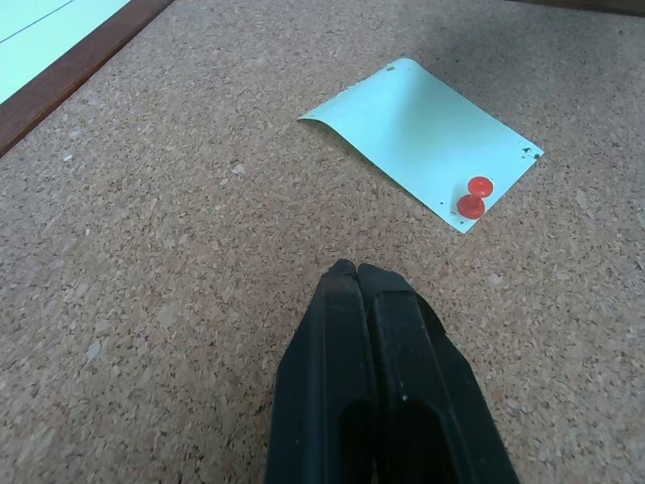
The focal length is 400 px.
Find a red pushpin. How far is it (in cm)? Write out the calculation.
Location: (471, 207)
Edges: (466, 217), (485, 177)
Span in pixels = √((485 − 466)² + (217 − 177)²) = 44 px
Physical span ≈ 1.3 cm
Depth = focal length × physical span / span in pixels = 400 × 1.3 / 44 = 11.8 cm
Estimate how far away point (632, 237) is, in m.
0.118
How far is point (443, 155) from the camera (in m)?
0.136
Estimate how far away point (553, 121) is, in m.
0.149
